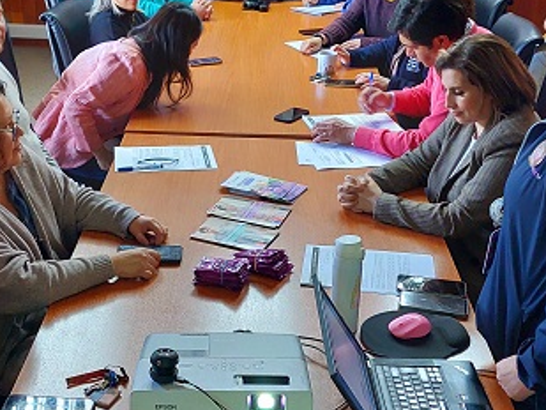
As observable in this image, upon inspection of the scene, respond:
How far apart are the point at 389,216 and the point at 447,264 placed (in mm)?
251

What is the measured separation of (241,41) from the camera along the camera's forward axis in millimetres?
4121

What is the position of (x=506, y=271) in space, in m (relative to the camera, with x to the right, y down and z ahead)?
(0.47, 0.13, 1.72)

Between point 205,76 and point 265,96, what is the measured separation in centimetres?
36

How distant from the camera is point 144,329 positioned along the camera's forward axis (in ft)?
5.77

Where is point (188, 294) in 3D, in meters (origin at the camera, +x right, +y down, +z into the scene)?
(-0.20, 0.20, 1.90)

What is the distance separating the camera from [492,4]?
4.08 metres

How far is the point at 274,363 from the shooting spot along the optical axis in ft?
4.63

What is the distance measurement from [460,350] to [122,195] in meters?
1.12

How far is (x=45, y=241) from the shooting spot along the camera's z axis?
7.15 ft

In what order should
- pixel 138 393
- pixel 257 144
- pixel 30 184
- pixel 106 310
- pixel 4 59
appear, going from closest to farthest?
1. pixel 138 393
2. pixel 106 310
3. pixel 30 184
4. pixel 257 144
5. pixel 4 59

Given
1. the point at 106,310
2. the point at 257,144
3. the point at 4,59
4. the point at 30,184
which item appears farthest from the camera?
the point at 4,59

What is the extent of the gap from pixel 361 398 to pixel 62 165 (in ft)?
6.22

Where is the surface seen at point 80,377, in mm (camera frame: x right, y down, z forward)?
(-374, 334, 1595)

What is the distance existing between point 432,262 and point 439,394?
0.59m

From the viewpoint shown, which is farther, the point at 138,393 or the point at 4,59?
the point at 4,59

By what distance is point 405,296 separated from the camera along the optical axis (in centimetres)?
192

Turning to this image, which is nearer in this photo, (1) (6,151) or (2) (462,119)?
(1) (6,151)

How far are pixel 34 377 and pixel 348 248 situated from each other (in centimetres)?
66

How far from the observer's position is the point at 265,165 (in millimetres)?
2645

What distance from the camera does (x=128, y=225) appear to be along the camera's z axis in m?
2.16

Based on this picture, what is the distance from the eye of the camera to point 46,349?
1.69 metres
